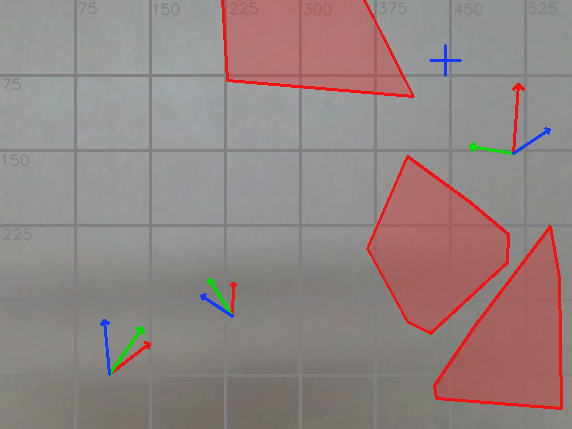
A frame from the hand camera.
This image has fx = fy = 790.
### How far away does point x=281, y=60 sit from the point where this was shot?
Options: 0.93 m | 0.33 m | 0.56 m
0.56 m

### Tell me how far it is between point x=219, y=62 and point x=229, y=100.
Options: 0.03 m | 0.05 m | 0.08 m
0.03 m

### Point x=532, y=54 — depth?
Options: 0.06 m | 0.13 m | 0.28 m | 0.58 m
0.58 m

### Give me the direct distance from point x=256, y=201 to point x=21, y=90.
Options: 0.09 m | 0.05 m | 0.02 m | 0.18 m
0.18 m

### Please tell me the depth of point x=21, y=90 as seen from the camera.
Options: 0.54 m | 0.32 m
0.54 m

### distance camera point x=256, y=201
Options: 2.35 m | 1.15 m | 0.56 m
0.56 m

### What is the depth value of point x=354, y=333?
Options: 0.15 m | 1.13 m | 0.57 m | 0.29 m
0.57 m

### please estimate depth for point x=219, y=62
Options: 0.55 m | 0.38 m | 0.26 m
0.55 m

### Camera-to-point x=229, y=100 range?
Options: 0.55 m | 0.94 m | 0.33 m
0.55 m

